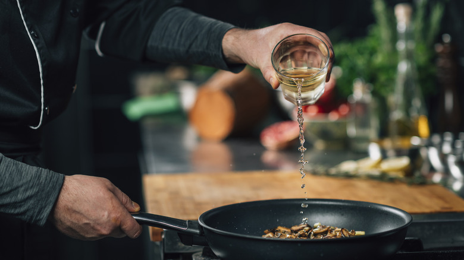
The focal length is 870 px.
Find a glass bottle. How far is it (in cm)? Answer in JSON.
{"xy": [406, 89], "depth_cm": 173.4}
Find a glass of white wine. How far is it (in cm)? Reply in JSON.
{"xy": [301, 67], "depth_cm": 115.9}
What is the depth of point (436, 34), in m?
1.907
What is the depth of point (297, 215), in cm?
113.3
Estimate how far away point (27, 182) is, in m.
1.058
